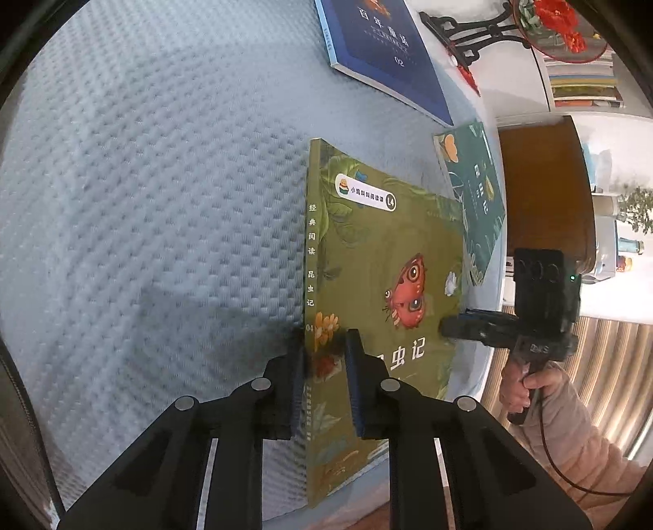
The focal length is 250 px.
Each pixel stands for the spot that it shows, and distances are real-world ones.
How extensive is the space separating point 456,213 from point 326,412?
0.20 m

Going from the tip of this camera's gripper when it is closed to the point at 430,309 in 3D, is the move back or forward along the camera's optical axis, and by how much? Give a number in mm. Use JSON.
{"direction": "forward", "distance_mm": 47}

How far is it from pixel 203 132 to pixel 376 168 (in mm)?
101

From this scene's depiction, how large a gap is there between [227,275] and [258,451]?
0.06 metres

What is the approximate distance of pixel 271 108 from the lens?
0.10m

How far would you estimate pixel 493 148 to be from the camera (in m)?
0.37

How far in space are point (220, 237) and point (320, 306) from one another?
0.05m

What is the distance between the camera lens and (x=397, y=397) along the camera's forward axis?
0.07m

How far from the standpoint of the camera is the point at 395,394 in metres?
0.07

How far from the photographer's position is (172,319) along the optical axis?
3.12 inches

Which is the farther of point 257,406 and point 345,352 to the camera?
point 345,352

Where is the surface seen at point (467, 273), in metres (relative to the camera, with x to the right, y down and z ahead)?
(0.159, 0.002, 0.243)

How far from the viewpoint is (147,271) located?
0.07 meters

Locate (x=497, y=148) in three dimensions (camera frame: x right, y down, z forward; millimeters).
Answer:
(390, -275, 409)

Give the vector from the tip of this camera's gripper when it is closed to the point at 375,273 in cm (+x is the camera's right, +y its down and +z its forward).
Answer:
(2.9, -3.4, 0.6)

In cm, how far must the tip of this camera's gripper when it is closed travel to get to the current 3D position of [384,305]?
4.1

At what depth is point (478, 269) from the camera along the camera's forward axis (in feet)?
0.88

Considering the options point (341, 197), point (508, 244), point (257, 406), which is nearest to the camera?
point (257, 406)

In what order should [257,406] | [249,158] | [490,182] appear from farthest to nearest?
1. [490,182]
2. [249,158]
3. [257,406]

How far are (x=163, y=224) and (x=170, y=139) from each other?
33 millimetres

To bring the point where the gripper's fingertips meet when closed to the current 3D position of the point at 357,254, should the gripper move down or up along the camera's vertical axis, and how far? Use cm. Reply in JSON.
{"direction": "up", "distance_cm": 4.3}

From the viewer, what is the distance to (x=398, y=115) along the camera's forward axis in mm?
156

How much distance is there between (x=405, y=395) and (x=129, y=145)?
12.8 centimetres

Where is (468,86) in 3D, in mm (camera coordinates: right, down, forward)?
(271, -344, 310)

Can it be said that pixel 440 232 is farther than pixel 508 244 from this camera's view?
No

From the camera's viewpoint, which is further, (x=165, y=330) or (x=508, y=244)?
(x=508, y=244)

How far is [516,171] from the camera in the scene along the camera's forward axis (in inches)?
18.23
